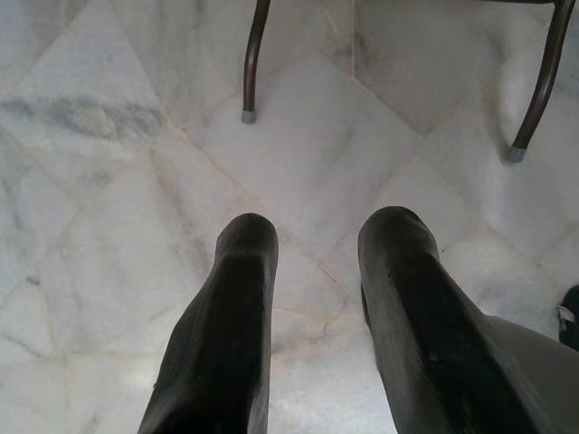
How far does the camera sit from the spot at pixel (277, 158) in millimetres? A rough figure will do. 663mm.
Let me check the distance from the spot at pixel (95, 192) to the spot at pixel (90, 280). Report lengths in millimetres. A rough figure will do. I get 168mm.
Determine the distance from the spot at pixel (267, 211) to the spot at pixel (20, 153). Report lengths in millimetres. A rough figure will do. About 523mm.
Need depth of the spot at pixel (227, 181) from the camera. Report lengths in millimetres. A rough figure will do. Around 675mm.
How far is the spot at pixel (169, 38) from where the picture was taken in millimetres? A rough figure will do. Around 719mm.
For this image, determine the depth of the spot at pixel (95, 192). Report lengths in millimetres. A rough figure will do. Roughly 718mm.
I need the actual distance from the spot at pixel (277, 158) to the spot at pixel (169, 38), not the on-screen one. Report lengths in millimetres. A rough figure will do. I get 323mm.
